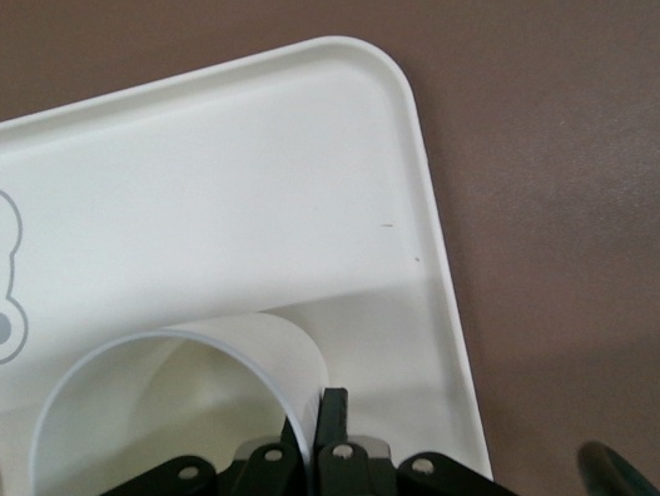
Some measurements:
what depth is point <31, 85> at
8.9 inches
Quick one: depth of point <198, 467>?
4.5 inches
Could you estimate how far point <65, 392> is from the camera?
5.4 inches
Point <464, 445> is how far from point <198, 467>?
4.6 inches
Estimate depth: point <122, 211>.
8.5 inches
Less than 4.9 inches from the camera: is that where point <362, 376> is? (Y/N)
N
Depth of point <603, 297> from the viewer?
7.3 inches
